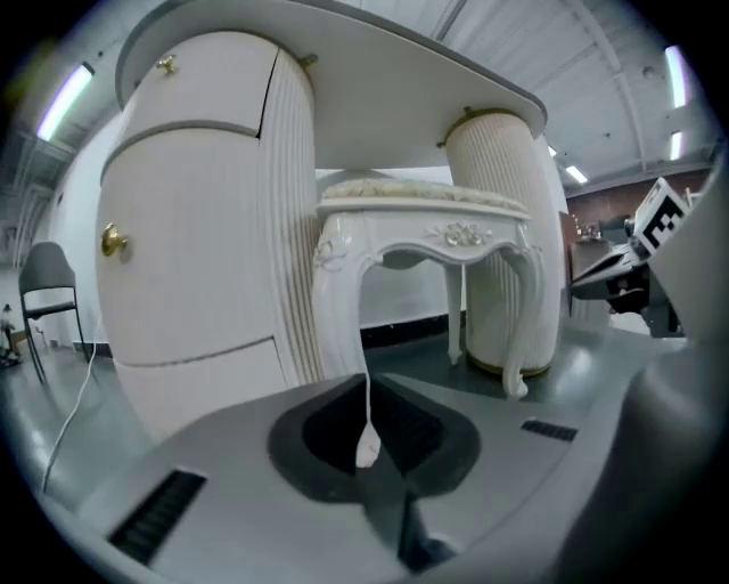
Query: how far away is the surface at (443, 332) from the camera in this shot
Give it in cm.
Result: Along the camera's viewing axis, the surface at (443, 332) is 62.5 cm out.
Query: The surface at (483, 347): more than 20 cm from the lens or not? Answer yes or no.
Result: yes
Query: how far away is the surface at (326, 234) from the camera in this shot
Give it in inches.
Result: The z-distance from the camera to the surface at (326, 234) is 6.4 in.
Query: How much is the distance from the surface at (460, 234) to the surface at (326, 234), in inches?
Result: The actual distance between the surface at (460, 234) and the surface at (326, 234) is close to 6.3 in.
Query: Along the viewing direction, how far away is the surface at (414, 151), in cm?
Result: The surface at (414, 151) sits 45.8 cm from the camera.
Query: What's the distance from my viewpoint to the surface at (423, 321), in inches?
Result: The range from the camera to the surface at (423, 321) is 26.0 in.
